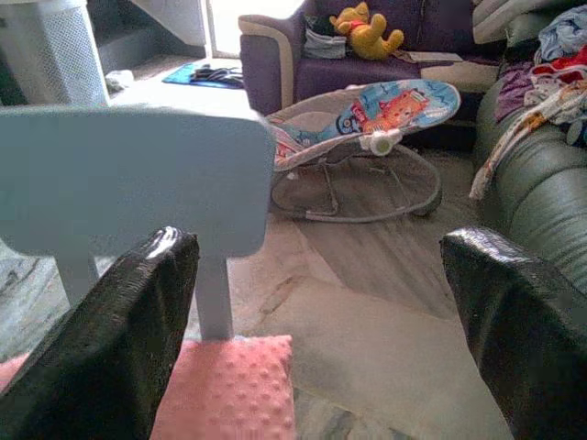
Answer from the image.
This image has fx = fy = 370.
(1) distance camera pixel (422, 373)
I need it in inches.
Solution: ~31.4 in
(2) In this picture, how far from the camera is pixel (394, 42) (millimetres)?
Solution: ~1403 mm
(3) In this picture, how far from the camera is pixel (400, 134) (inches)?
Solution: ~39.6 in
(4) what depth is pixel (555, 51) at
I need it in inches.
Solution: ~35.2 in
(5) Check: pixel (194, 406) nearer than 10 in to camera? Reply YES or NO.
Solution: NO
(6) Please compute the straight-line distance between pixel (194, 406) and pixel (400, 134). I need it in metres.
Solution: ~0.836 m
